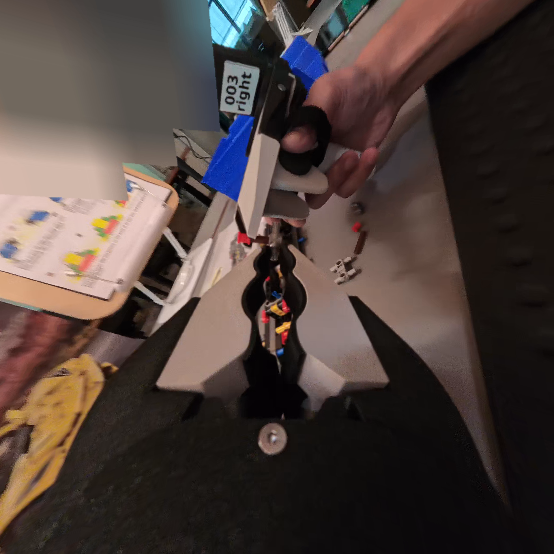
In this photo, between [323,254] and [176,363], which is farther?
[323,254]

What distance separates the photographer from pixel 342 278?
212 mm

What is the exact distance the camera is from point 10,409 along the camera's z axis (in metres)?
0.28

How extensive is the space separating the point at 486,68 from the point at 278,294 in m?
0.25

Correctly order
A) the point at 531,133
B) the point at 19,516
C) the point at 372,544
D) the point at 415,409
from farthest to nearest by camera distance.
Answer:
the point at 19,516 → the point at 531,133 → the point at 415,409 → the point at 372,544

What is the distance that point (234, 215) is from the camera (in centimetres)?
58.2

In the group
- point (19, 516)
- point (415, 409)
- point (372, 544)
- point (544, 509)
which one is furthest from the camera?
point (19, 516)

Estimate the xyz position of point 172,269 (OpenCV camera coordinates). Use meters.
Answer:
(-1.418, -0.104, 3.169)

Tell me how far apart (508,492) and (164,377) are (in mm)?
141

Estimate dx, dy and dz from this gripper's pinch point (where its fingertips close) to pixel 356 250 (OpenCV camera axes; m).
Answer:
(0.075, -0.010, 0.066)

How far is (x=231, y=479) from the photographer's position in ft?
0.14

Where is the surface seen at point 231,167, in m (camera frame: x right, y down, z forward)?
(-0.094, -0.226, 0.479)

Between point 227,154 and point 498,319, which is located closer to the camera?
point 498,319

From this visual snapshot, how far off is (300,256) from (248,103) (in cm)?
18.3

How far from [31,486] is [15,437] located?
0.06 meters

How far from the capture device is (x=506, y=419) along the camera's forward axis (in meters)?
0.10

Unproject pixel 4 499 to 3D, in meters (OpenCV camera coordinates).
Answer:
(-0.297, 0.243, 0.254)

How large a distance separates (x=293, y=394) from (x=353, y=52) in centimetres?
65.2

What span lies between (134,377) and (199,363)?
0.02 meters

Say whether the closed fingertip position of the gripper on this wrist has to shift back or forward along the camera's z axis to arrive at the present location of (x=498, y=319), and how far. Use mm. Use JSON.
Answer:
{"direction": "back", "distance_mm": 40}

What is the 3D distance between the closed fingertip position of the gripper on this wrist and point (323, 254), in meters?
0.12

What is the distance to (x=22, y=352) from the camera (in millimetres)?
311

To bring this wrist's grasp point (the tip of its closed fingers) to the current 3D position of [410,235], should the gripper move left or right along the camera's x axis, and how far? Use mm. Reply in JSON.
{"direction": "right", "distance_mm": 108}

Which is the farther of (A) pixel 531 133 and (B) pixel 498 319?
(A) pixel 531 133

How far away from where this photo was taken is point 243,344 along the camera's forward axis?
0.248 feet

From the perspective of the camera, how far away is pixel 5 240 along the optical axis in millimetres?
405

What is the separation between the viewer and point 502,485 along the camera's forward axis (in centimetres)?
10.1
